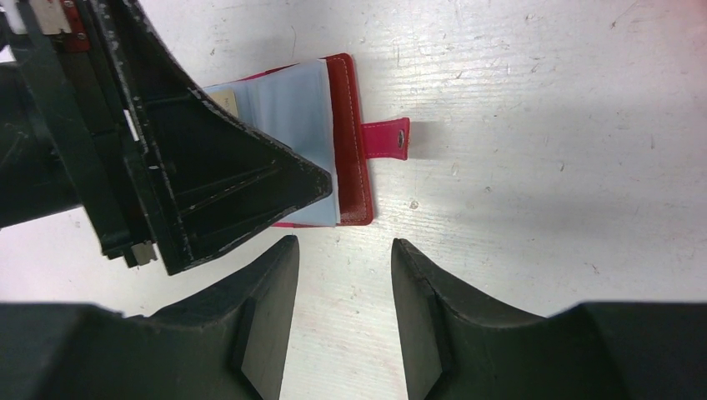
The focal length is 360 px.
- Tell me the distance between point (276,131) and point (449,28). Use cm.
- about 11.9 centimetres
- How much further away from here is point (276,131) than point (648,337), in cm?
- about 20.1 centimetres
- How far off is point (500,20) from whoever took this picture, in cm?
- about 18.3 centimetres
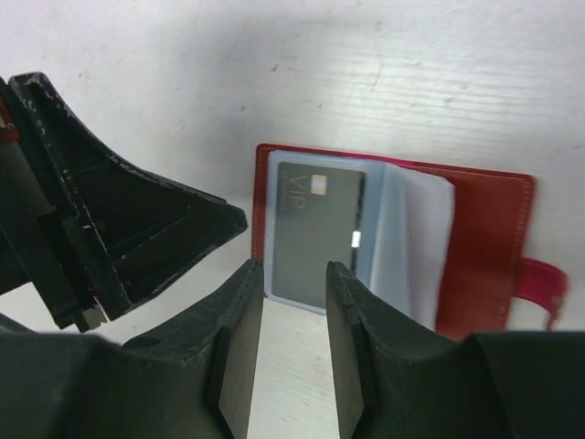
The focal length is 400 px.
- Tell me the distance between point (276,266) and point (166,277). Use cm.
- about 8.2 centimetres
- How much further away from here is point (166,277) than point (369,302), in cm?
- about 9.1 centimetres
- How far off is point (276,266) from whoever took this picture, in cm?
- about 25.5 centimetres
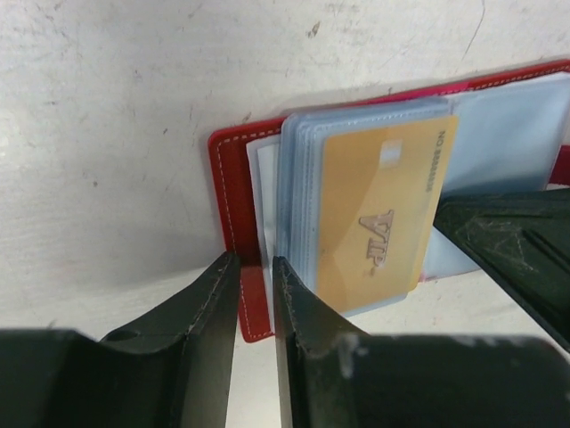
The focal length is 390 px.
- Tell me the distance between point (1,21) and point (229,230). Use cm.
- about 9.1 centimetres
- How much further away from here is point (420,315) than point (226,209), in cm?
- about 9.2 centimetres
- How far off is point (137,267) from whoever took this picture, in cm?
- about 14.1 centimetres
